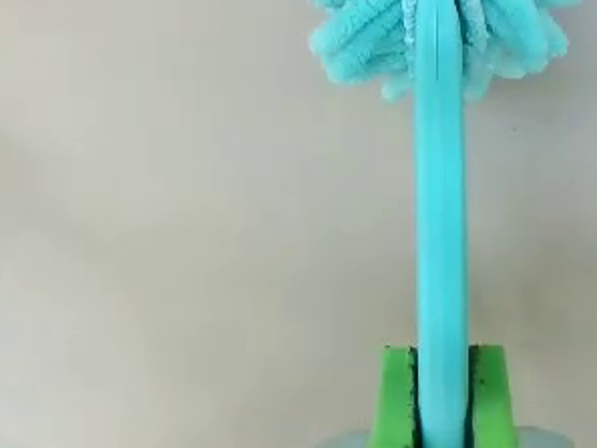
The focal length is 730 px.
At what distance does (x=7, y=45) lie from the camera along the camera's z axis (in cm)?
37.9

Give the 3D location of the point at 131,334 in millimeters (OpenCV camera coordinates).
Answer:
(-90, 59, 380)

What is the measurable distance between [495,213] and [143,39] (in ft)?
0.62

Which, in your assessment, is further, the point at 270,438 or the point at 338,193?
the point at 270,438

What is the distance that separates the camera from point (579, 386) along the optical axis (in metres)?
0.30

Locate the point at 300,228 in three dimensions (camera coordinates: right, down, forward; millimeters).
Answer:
(1, 2, 335)

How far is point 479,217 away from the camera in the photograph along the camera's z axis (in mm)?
305

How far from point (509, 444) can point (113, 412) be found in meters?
0.33

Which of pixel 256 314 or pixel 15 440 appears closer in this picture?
pixel 256 314

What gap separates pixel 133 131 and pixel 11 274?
12.4 cm

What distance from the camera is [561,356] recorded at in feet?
0.99

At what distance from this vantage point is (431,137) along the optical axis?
127 millimetres

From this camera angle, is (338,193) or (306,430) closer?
(338,193)

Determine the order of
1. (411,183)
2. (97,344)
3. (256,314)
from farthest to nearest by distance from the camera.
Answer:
(97,344) → (256,314) → (411,183)

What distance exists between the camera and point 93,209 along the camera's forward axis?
374mm

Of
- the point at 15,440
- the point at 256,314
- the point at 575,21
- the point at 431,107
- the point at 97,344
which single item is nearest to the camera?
the point at 431,107

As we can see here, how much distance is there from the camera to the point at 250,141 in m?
0.34

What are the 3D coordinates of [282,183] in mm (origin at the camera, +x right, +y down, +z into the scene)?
(-8, -18, 334)

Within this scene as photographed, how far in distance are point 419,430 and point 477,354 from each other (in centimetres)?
2.0

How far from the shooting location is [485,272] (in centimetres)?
30.8

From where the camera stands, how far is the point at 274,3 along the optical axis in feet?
1.05

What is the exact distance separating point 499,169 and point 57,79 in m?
0.23

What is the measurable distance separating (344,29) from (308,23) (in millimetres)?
181
